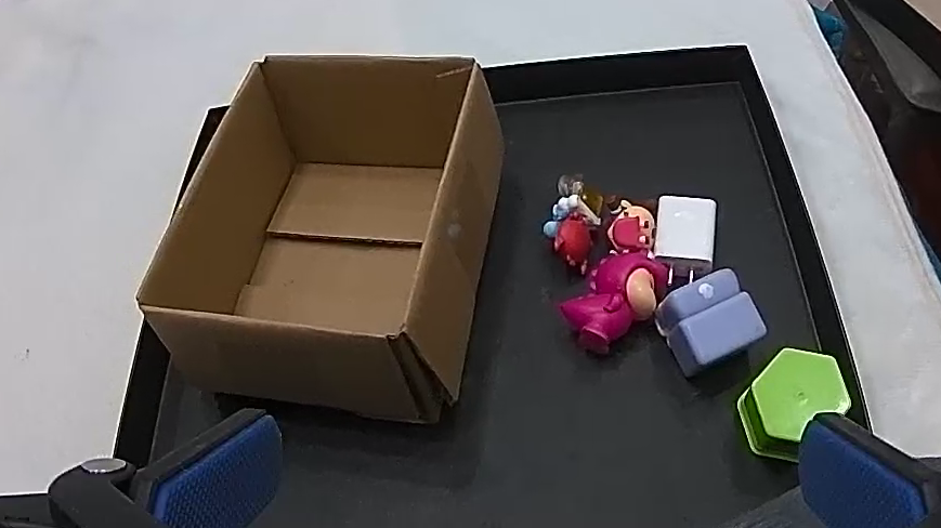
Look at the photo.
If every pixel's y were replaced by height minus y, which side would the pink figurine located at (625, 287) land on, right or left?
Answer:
right
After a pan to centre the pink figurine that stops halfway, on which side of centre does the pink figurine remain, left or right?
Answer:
right
